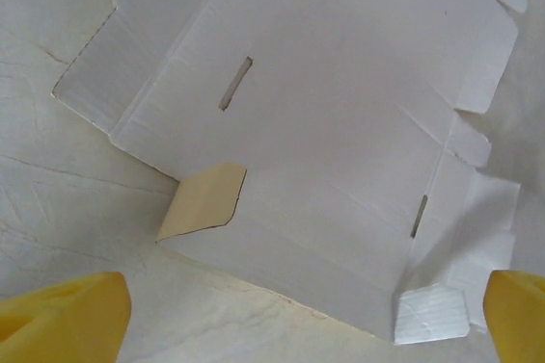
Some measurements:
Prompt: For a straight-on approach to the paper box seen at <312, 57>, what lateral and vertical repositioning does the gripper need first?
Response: 0.2 inches to the right; 0.5 inches up

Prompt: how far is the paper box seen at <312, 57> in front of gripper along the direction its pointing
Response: 8.1 inches

